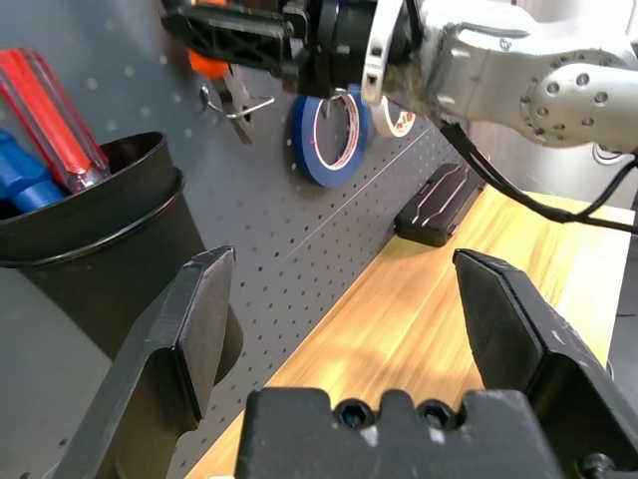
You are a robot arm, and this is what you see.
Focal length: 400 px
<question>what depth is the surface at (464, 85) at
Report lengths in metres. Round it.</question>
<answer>0.21 m</answer>
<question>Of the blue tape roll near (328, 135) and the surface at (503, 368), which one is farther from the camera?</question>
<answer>the blue tape roll near (328, 135)</answer>
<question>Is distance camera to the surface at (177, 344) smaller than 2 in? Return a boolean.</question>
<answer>false</answer>
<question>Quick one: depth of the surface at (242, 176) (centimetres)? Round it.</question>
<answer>33 cm</answer>
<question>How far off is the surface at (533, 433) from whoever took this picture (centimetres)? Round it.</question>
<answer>5 cm</answer>
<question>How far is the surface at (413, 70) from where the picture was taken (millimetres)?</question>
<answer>223 mm</answer>
